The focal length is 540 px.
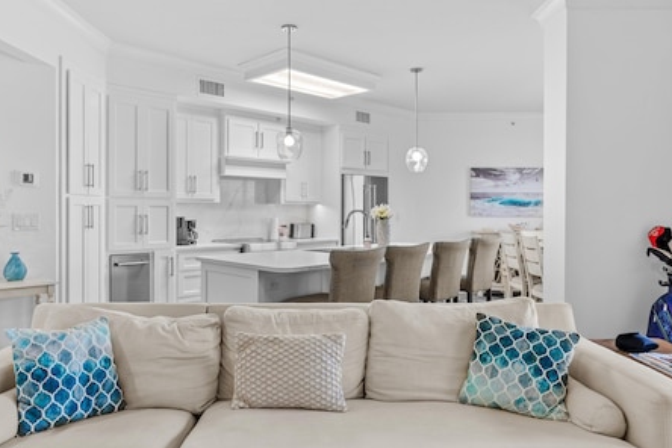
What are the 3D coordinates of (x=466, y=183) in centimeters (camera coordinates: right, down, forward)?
(190, -58, 792)

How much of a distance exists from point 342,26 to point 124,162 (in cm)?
226

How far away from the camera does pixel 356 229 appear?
725 centimetres

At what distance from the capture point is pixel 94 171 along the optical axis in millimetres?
4358

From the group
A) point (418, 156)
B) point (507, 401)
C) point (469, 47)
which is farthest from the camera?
point (418, 156)

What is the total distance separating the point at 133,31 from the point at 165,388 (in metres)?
3.18

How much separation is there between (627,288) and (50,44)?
4242 millimetres

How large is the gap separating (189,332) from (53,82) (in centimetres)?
256

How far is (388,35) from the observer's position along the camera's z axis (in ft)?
14.4

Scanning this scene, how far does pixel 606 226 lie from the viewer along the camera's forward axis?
354cm

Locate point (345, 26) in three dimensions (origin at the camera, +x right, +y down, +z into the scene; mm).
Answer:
(73, -1518, 4144)

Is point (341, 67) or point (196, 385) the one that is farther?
point (341, 67)

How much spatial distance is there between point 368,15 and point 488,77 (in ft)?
7.65

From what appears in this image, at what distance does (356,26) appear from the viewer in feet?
13.6

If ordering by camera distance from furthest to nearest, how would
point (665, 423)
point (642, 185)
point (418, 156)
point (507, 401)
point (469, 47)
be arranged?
point (418, 156)
point (469, 47)
point (642, 185)
point (507, 401)
point (665, 423)

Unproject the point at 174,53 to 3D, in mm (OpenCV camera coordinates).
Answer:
(-1482, -1564, 4916)

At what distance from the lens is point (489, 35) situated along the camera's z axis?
438cm

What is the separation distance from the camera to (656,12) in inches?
138

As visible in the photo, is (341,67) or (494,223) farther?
(494,223)

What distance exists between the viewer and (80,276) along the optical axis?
4220 mm

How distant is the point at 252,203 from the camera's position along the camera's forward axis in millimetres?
6535

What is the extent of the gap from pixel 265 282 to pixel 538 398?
2.05 metres

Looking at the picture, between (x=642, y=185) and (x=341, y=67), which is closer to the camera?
(x=642, y=185)
